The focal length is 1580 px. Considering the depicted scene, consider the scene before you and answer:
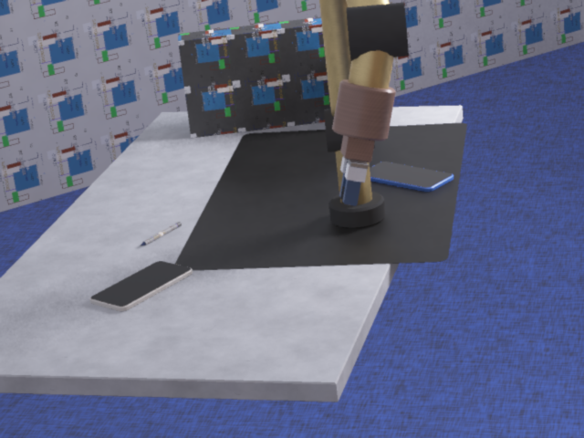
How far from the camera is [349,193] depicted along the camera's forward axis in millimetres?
2078

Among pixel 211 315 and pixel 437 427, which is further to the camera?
pixel 437 427

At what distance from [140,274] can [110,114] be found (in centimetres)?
323.7

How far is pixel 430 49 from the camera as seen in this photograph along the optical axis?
631.7 cm

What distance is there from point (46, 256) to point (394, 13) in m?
0.847

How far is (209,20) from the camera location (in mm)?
5758

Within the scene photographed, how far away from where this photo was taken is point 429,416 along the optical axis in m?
3.872

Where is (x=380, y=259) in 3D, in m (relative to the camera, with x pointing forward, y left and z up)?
(2.448, -0.137, -0.063)

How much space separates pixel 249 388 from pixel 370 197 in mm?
567

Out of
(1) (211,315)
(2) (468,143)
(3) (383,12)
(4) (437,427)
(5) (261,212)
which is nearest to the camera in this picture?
(3) (383,12)

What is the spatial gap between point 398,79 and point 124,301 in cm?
400.7

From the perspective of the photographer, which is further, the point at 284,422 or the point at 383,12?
the point at 284,422

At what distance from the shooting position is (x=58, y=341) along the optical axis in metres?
2.293

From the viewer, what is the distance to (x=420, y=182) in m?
2.720

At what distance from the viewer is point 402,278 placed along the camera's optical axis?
464.8cm

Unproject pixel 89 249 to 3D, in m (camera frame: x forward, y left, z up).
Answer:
(2.612, 0.333, -0.050)

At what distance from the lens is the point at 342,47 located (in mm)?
2449
